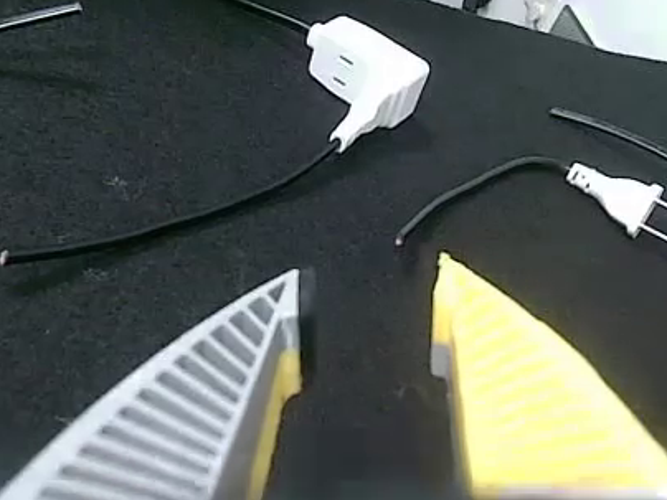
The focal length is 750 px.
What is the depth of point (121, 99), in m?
0.279
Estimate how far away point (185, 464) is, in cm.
8.4
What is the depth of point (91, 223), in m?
0.231
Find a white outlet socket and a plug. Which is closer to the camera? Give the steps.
White outlet socket: pixel (544, 5), depth ≈ 153.7 cm
Plug: pixel (628, 200), depth ≈ 31.7 cm
Comparison: 31.7 < 153.7
Closer to the camera: plug
